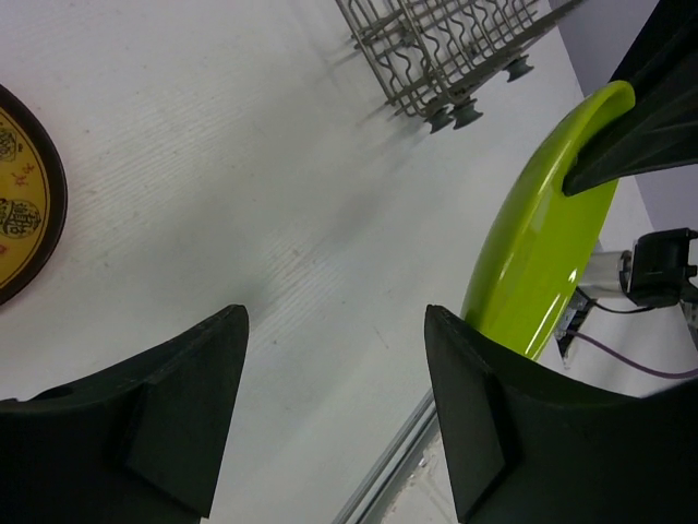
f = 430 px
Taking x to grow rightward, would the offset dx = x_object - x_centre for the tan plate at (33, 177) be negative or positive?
negative
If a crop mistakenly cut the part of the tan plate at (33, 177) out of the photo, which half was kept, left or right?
right
